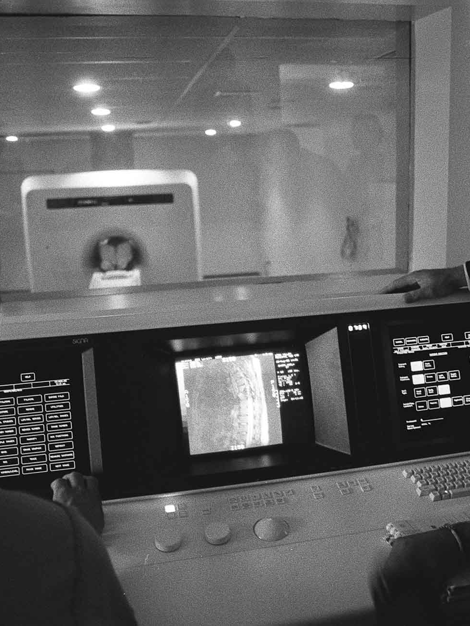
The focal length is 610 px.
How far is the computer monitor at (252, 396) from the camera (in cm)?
128.8
